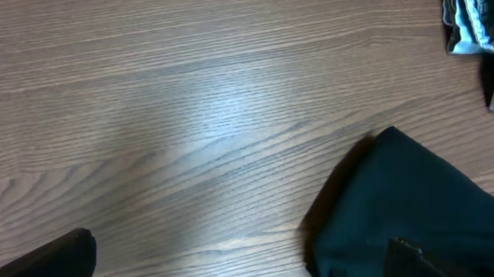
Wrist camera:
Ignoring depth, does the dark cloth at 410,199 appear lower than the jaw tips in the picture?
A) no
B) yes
A) no
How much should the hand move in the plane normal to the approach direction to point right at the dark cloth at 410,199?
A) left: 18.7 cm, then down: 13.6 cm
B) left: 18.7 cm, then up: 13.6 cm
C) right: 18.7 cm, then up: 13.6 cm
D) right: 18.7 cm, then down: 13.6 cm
D) right: 18.7 cm, then down: 13.6 cm
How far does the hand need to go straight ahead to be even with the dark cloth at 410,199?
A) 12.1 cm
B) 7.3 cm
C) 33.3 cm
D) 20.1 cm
D) 20.1 cm
